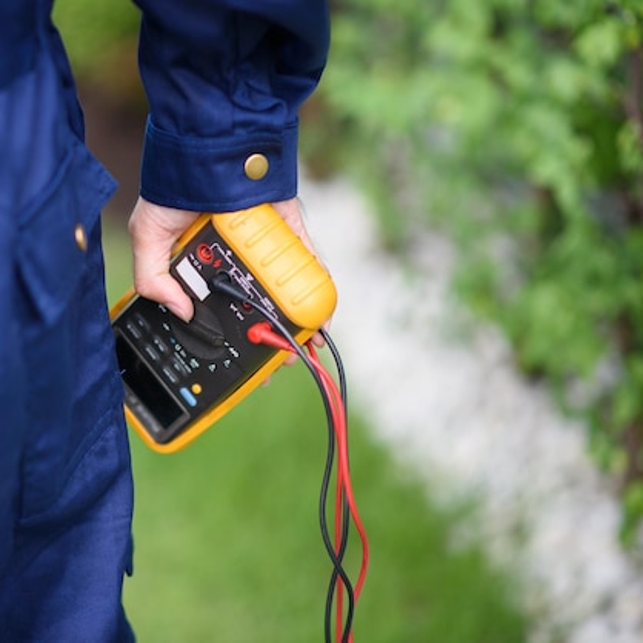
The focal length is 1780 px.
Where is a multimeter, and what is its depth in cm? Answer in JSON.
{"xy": [219, 325], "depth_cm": 117.9}
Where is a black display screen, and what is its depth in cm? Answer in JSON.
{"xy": [146, 385], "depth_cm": 123.5}
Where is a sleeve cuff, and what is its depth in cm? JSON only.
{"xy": [219, 169], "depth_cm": 111.4}
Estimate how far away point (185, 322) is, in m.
1.191
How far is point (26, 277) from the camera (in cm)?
98.8
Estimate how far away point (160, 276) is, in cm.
117.5
